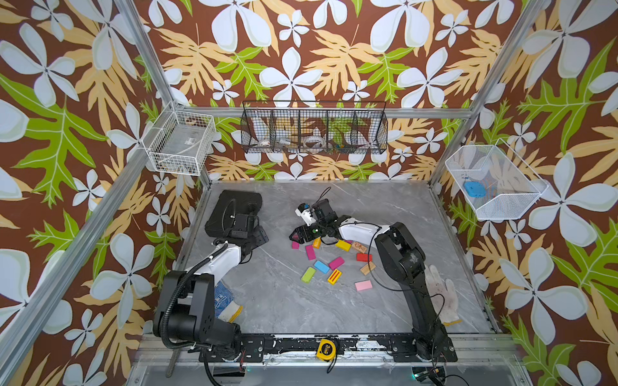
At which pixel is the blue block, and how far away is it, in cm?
(323, 268), 92.2 cm
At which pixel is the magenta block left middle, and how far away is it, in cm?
(310, 250), 98.2 cm
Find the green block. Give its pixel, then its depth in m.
(306, 277), 0.902 m
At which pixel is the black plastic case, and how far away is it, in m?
(229, 203), 1.062 m
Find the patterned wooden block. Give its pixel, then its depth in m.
(356, 245), 0.977 m
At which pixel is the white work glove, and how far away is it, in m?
(439, 288), 0.881 m
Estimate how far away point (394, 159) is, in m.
1.161
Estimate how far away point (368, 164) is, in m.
1.187
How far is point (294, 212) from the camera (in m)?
0.951
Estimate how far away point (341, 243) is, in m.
0.990
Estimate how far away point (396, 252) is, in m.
0.585
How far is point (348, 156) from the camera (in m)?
1.149
